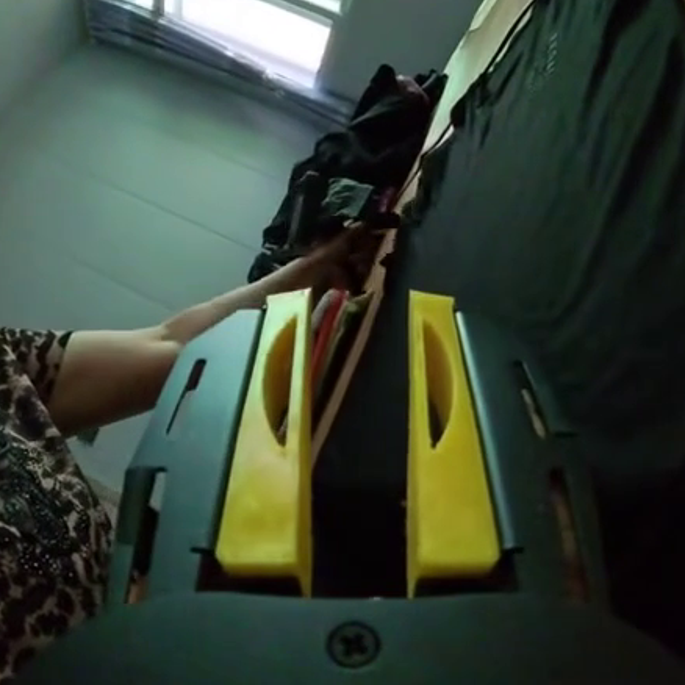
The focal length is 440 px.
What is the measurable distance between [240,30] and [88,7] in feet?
5.20

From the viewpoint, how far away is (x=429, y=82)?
1706 millimetres

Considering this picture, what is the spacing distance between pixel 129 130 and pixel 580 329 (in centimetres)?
387.7

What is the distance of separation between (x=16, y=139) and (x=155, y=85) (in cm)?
132.5

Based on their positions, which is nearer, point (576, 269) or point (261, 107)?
point (576, 269)

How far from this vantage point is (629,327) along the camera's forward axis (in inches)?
8.72

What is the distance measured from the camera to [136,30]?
3.09 metres

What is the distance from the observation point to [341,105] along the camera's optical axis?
3243mm

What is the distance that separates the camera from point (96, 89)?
10.390 feet

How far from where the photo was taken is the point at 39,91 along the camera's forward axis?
10.002 ft

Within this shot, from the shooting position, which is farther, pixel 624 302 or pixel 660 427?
pixel 624 302

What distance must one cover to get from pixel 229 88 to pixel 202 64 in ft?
1.05

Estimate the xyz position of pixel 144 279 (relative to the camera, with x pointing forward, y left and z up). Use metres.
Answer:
(2.890, 1.396, 0.432)

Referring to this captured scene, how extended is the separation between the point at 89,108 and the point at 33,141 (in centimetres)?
56.5

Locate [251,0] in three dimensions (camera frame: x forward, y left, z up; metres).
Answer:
(2.773, 0.760, 2.666)

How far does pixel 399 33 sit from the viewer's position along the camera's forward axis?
8.324ft

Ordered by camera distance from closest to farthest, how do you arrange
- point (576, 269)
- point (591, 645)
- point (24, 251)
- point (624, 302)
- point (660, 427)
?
1. point (591, 645)
2. point (660, 427)
3. point (624, 302)
4. point (576, 269)
5. point (24, 251)

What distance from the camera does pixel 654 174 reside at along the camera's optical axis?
9.30 inches

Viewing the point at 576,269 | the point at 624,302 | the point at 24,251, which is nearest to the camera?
the point at 624,302

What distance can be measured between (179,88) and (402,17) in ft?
6.79

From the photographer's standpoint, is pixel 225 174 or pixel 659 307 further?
pixel 225 174

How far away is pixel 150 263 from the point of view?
2924 millimetres

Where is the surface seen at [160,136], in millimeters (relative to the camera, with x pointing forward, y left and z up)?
(3183, 1516, 1660)
